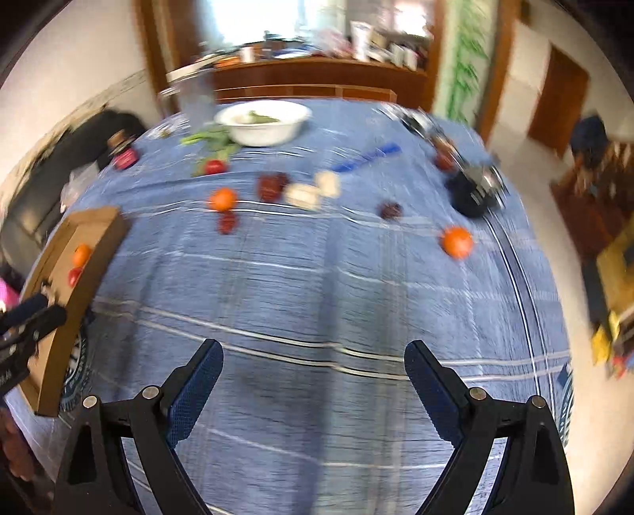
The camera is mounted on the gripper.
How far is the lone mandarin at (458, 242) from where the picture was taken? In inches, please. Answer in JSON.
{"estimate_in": 8.4}
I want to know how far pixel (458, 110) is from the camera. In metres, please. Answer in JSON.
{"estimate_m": 0.715}
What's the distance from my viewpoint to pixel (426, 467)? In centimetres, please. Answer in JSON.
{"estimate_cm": 12.4}
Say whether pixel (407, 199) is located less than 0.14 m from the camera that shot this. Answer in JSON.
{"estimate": false}
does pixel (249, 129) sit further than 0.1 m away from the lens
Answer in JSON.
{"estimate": true}
